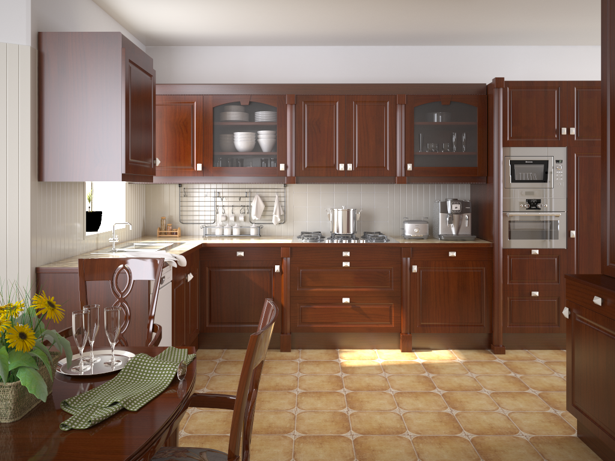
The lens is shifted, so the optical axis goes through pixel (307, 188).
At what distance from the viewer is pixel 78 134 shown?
276 centimetres

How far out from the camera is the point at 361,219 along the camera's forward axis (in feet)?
15.0

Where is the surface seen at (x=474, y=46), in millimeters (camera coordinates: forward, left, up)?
(4561, -1437, 1216)

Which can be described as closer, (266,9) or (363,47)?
(266,9)

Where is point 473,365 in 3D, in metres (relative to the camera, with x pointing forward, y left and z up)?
(3.64, -1.14, -1.22)

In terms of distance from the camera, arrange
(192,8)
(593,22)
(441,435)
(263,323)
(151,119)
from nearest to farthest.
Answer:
(263,323) < (441,435) < (151,119) < (192,8) < (593,22)

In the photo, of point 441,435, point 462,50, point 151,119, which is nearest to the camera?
point 441,435

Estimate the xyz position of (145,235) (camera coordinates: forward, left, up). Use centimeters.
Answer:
(456, 139, -41)

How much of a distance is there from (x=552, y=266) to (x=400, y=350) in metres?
1.31

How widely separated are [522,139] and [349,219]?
1.43 m

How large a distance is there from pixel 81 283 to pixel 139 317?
2.32ft

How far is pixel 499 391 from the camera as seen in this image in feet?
10.5

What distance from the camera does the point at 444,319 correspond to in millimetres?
3982

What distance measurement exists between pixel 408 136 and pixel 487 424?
6.96 feet

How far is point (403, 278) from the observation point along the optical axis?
3.96 meters

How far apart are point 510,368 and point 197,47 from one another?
11.5 feet

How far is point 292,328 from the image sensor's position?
3990 mm

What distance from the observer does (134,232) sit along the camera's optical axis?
427 centimetres

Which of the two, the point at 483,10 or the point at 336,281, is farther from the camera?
the point at 336,281

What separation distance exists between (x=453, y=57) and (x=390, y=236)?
5.35 ft

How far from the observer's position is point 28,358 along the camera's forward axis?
3.58 ft

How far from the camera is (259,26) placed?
400 cm

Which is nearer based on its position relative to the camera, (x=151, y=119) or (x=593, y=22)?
(x=151, y=119)
